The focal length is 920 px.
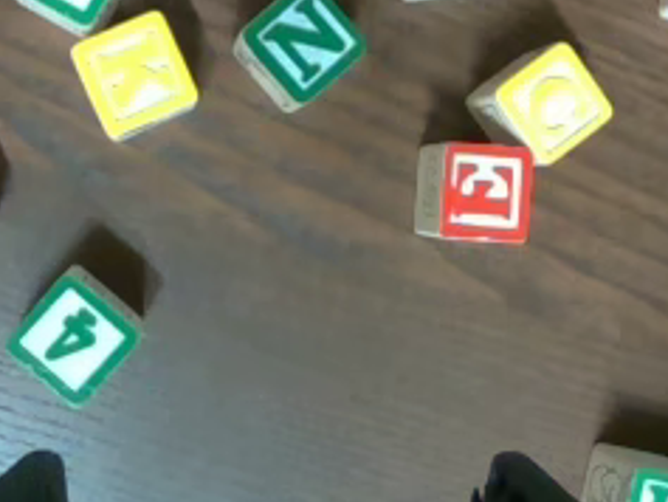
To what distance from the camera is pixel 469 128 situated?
32.1cm

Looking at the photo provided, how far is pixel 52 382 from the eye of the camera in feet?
0.887

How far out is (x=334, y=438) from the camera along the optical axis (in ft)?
1.047

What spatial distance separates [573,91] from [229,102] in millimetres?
112

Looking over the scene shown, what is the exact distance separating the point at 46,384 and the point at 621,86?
0.224m

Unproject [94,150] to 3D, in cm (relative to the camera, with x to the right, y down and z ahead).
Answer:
(-7.9, -3.3, 29.7)

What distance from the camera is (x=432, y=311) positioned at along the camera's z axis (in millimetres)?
323

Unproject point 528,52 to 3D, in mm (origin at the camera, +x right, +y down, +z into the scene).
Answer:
(68, -70, 323)

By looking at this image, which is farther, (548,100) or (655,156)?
(655,156)

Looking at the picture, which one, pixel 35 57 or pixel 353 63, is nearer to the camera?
pixel 35 57

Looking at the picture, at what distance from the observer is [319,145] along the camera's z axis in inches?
12.25

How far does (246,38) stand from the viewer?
274 mm

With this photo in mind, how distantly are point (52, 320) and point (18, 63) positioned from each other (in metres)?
0.087

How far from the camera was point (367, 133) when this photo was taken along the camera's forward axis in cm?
31.4

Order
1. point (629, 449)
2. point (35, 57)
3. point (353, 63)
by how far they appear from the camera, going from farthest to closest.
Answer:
point (629, 449) > point (353, 63) > point (35, 57)

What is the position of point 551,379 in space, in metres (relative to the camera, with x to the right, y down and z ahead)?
(0.075, 0.044, 0.333)

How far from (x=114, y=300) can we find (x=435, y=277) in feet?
0.362

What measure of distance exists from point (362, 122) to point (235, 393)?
101mm

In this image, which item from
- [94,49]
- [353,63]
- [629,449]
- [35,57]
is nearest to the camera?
[94,49]

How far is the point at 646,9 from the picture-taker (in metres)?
0.330

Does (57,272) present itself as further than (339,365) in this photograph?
No

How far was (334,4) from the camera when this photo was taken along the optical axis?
27.8cm

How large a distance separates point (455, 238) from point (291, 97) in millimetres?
68
